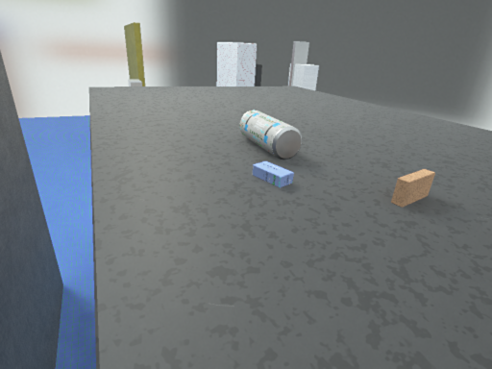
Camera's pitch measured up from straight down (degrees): 65
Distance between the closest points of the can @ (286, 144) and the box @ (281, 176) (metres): 0.044
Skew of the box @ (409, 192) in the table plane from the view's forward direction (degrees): 54
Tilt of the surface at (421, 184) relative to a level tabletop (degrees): 89
